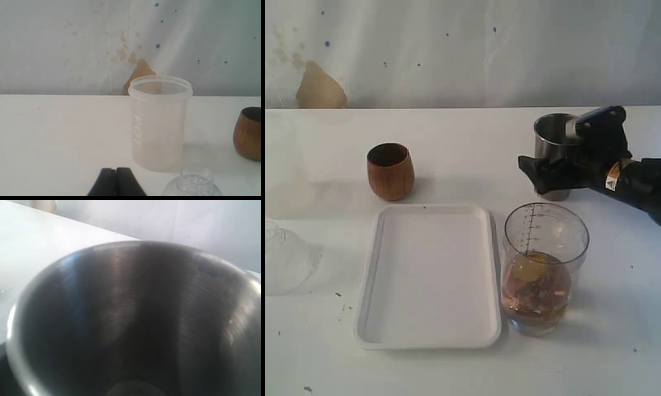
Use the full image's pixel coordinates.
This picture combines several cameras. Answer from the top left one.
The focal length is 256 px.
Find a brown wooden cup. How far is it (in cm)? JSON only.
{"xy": [257, 133], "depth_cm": 40.6}
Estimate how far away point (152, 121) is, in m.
0.371
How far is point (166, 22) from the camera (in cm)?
63.6
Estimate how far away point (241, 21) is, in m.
0.623
